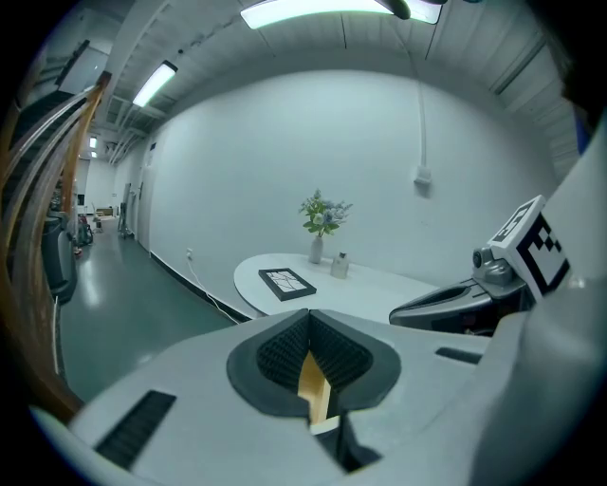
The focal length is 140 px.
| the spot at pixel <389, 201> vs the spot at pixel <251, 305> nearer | The spot at pixel <251, 305>. |
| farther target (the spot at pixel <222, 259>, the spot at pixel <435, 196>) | The spot at pixel <222, 259>. |
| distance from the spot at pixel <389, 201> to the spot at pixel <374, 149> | 12.6 inches. |
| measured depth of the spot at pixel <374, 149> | 27.5 inches. |
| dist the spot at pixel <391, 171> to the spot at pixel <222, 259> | 51.6 inches. |
